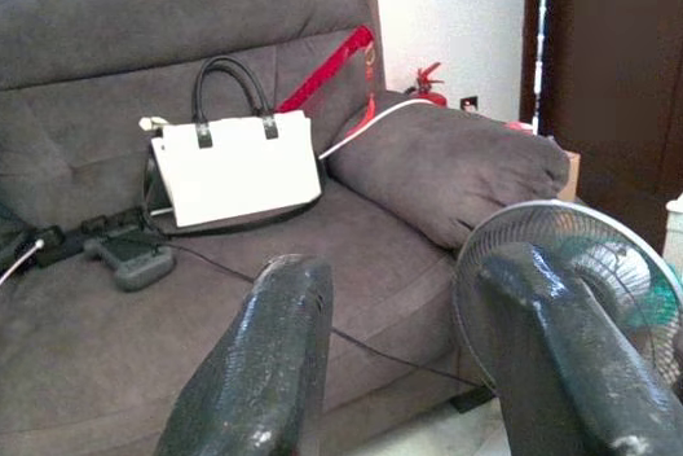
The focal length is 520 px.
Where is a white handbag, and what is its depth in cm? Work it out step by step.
Pixel: (225, 169)
Opposite edges: (154, 152), (310, 126)
Size in pixels = √((310 - 154)² + (152 - 126)²) = 158 px
True size ≈ 28.7 cm
Distance from the camera = focal length × true size / size in pixels = 520 × 28.7 / 158 = 94.5 cm
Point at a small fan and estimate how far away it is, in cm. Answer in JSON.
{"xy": [635, 288], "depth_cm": 63.1}
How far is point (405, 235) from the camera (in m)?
0.883
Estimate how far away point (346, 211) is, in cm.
96.1
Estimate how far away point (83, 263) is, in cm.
86.9
